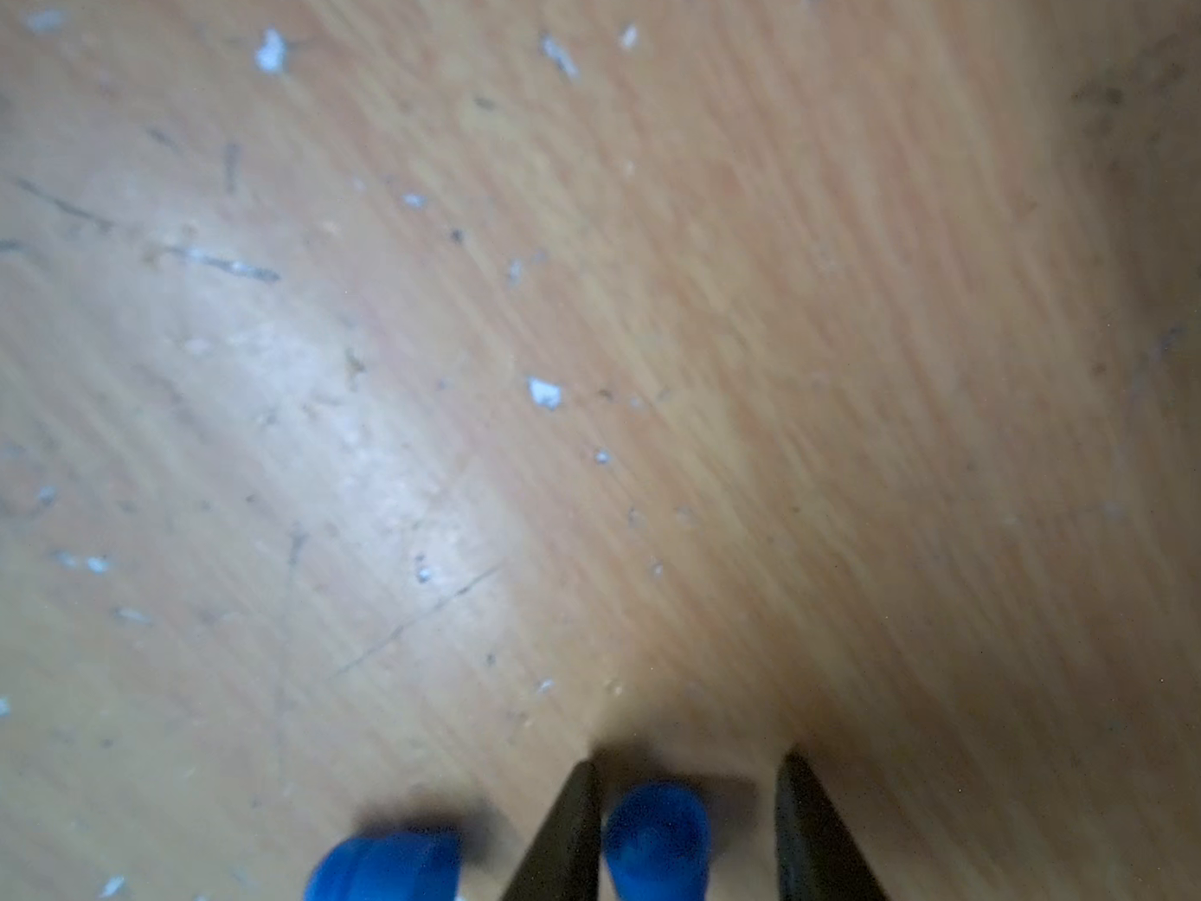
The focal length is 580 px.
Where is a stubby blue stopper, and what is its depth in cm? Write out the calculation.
Position in the image: (659, 820)
Edges: (608, 867), (708, 867)
Span in pixels = 708 - 608 = 100 px
True span: about 1.5 cm
Depth = focal length * true span / span in pixels = 580 * 1.5 / 100 = 8.7 cm
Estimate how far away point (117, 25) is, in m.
0.067
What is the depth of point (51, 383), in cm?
8.0
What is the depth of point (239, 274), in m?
0.075
